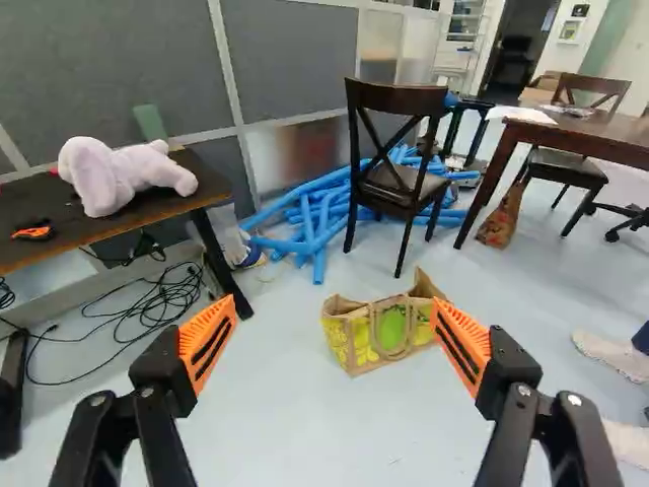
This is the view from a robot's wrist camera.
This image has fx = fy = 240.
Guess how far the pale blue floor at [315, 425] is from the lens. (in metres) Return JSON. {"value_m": 0.841}
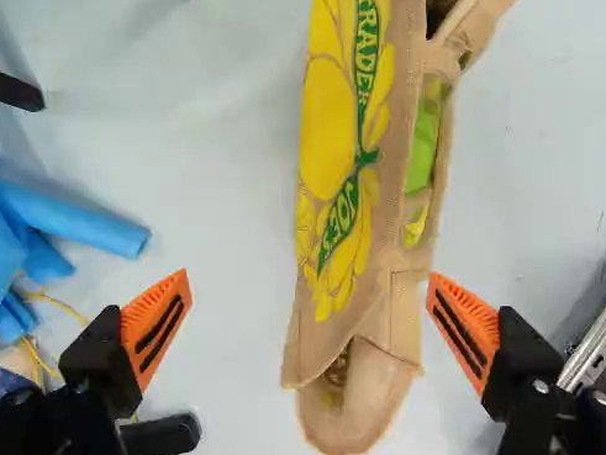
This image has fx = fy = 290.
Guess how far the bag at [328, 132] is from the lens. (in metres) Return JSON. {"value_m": 0.356}
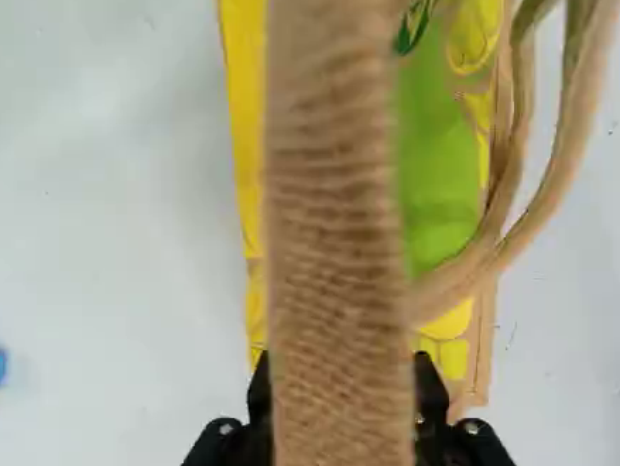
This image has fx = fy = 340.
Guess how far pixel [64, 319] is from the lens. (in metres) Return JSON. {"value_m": 0.363}
